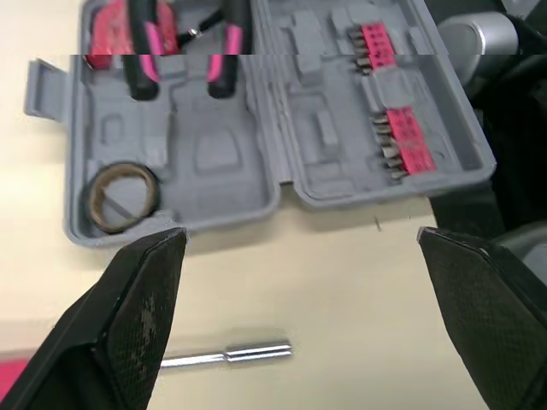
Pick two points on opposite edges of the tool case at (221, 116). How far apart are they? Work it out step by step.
Actual span: about 24.8 cm
Opposite edges: (69, 140), (457, 80)
Span in the image = sqrt((457 - 69)^2 + (140 - 80)^2) = 393 px
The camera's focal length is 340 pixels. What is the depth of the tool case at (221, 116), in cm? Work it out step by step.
Distance from the camera = focal length * actual span / span in the image = 340 * 24.8 / 393 = 21.5 cm
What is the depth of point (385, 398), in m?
0.17
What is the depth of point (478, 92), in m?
0.34
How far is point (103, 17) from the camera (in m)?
0.23
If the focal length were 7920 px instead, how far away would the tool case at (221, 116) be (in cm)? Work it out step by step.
Distance from the camera = focal length * actual span / span in the image = 7920 * 24.8 / 393 = 499.8 cm
